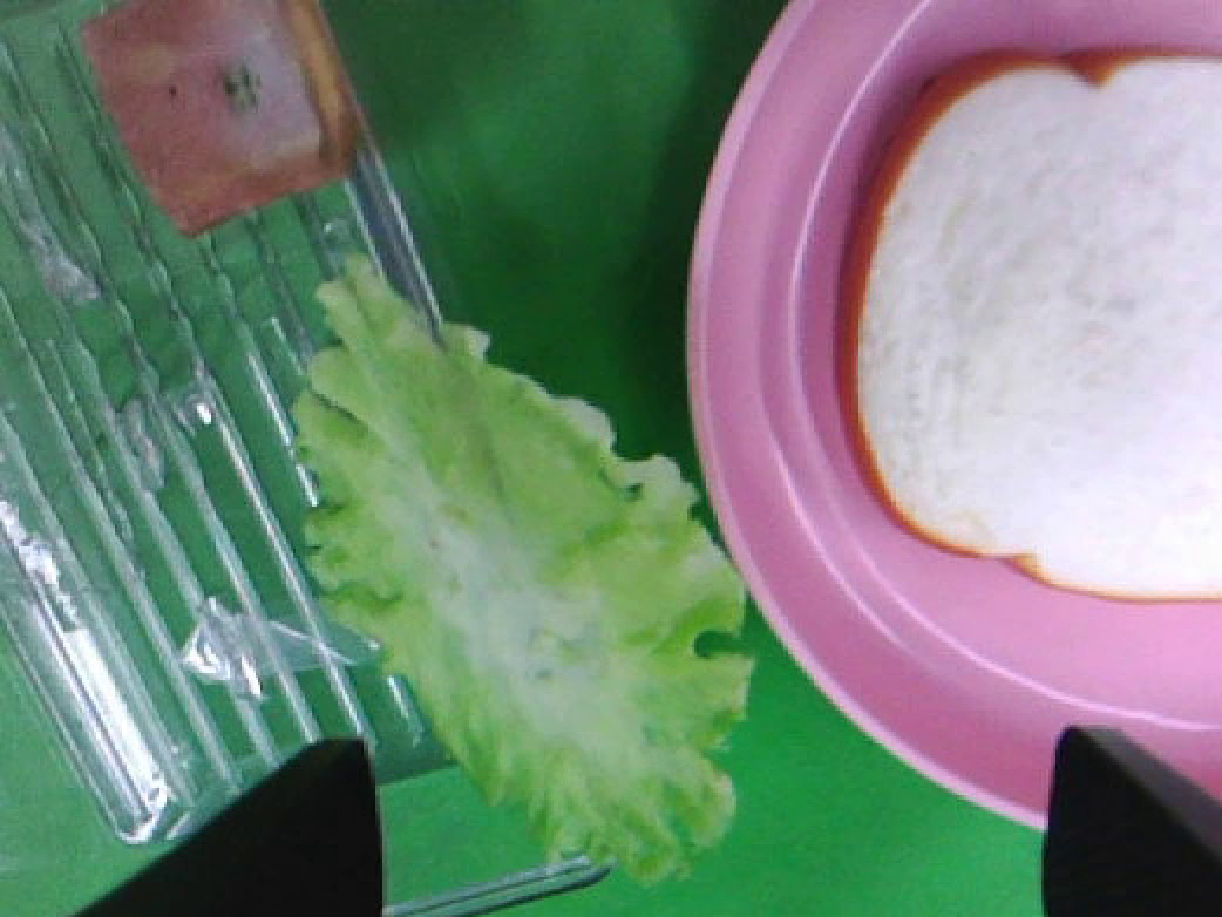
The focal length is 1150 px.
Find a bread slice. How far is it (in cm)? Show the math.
Location: (1152, 357)
Opposite edges: (1153, 57), (1153, 596)
Size in pixels = 596 − 57 = 539 px
Actual size ≈ 9.9 cm
Depth = focal length × actual size ÷ size in pixels = 1150 × 9.9 ÷ 539 = 21.1 cm
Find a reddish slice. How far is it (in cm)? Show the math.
Location: (226, 92)
Opposite edges: (121, 132), (333, 51)
Size in pixels = √((333 − 121)² + (132 − 51)²) = 227 px
Actual size ≈ 4.3 cm
Depth = focal length × actual size ÷ size in pixels = 1150 × 4.3 ÷ 227 = 21.8 cm
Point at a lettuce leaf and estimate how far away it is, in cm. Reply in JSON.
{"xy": [538, 580], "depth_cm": 18.4}
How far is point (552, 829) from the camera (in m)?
0.211
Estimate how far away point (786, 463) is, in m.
0.228
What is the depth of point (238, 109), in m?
0.219
